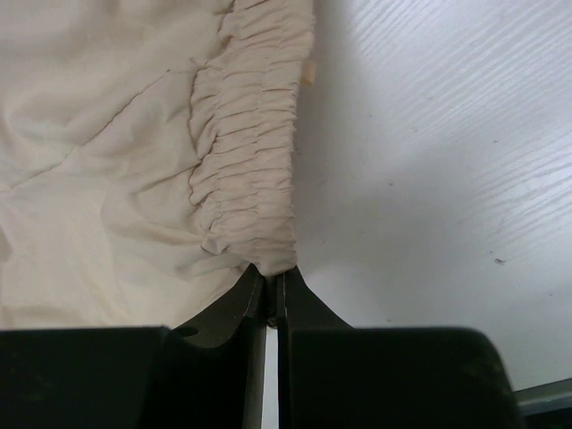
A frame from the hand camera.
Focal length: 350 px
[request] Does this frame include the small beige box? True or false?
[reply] False.
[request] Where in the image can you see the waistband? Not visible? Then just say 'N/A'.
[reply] (251,152)
